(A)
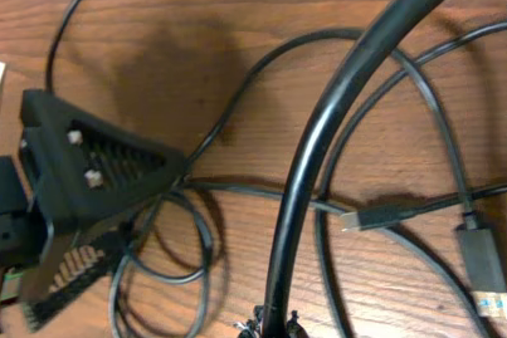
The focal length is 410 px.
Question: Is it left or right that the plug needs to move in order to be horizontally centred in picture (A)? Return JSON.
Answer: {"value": "left"}

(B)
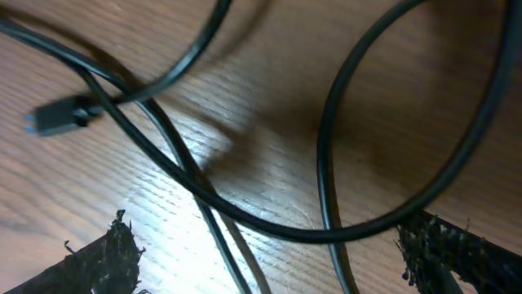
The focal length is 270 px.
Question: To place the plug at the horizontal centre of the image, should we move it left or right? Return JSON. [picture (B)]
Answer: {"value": "right"}

